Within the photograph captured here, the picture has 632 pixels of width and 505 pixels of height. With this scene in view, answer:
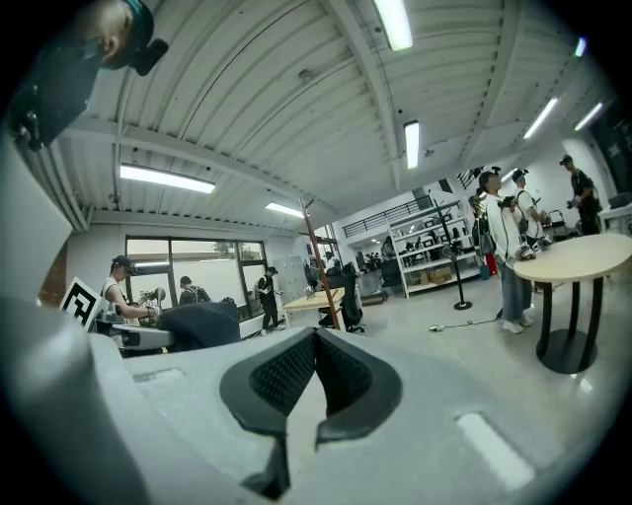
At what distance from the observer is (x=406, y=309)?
253.1 cm

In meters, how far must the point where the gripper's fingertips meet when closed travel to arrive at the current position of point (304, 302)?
2.189

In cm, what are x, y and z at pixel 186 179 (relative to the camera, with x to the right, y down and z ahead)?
(-151.9, -89.1, 127.7)

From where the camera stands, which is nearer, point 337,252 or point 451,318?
point 451,318

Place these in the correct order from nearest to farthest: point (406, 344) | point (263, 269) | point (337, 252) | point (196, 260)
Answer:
point (406, 344), point (196, 260), point (263, 269), point (337, 252)

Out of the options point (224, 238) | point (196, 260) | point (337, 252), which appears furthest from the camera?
point (337, 252)

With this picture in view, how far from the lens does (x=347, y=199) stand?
12.736 feet

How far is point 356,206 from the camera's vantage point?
4260 millimetres

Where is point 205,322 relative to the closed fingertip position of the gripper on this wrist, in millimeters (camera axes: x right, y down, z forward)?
(-163, 48, 79)

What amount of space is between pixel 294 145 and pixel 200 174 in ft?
4.629

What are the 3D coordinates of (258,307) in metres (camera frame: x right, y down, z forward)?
(-1.639, 1.413, 3.835)

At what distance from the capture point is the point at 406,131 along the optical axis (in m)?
1.386

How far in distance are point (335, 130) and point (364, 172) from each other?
52.39 inches

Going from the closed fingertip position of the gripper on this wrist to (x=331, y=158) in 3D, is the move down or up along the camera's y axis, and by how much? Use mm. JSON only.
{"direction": "up", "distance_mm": 1660}

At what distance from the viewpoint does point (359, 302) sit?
2551 millimetres

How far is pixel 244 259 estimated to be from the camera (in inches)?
151.60

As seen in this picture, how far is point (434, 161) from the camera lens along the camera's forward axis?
2.593 metres

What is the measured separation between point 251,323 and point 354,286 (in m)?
2.773

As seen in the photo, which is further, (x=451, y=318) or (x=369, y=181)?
(x=369, y=181)

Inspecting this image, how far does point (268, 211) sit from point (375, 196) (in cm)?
298.2

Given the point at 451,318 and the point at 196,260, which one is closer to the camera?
the point at 451,318

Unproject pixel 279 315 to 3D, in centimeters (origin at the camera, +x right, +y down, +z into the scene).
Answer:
(-104.0, 162.9, 388.4)

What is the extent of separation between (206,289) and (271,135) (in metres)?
3.252

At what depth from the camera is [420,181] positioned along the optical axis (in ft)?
10.786

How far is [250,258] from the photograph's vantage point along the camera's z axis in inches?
158.07

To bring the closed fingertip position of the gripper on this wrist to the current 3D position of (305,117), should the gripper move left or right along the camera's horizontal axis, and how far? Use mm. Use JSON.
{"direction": "left", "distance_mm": 135}

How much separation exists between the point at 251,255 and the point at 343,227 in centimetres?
348.2
